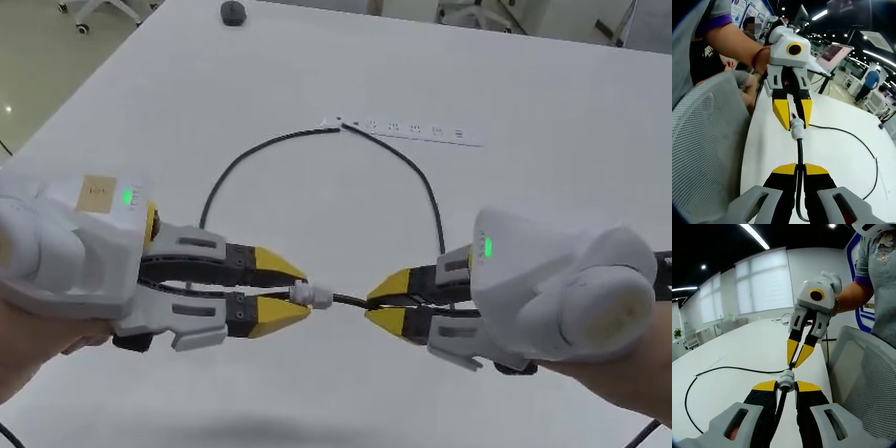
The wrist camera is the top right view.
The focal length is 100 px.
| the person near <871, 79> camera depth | 2099mm |
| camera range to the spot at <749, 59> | 256mm |
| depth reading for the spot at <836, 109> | 547mm |
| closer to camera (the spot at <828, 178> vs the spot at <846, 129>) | the spot at <828, 178> |
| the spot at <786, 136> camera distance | 308mm |
